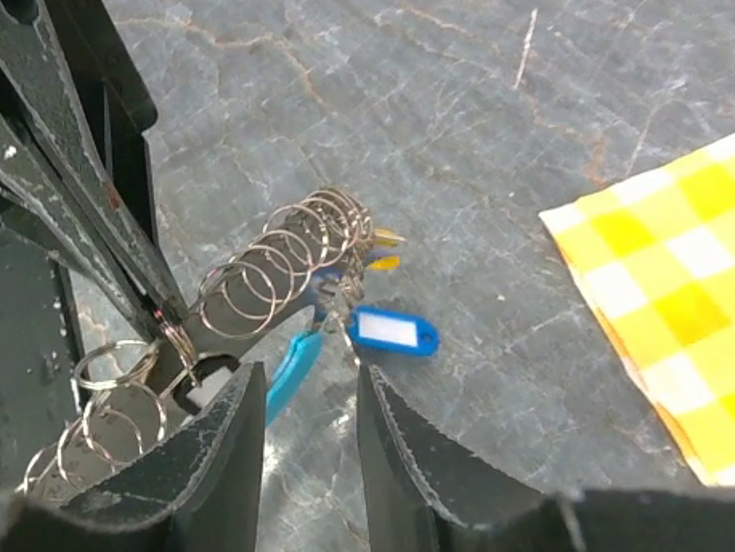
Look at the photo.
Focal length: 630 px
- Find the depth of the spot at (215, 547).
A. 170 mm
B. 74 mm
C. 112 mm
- B.
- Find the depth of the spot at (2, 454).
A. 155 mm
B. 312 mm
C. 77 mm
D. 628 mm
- B.
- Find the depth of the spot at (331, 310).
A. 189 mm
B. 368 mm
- A.
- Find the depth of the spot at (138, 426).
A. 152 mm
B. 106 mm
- A.
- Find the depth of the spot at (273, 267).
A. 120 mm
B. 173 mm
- B.
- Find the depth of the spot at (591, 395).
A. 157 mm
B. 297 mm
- B.
